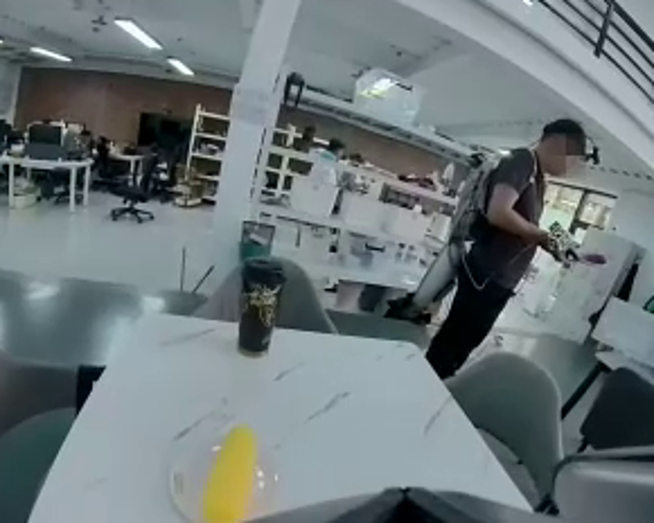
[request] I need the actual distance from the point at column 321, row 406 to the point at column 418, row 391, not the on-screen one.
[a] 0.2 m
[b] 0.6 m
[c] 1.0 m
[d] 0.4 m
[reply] [a]
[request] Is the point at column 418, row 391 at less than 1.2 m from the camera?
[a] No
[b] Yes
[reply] [b]
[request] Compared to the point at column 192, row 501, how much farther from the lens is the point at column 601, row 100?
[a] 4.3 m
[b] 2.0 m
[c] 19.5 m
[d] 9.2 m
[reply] [b]
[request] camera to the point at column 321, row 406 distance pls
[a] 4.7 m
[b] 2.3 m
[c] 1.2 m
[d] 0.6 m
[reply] [d]
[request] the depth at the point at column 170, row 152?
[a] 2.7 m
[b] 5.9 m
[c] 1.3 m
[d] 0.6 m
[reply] [b]
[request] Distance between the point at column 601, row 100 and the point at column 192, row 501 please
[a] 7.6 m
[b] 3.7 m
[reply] [b]
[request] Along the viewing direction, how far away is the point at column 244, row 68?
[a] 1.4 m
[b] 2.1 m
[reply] [b]
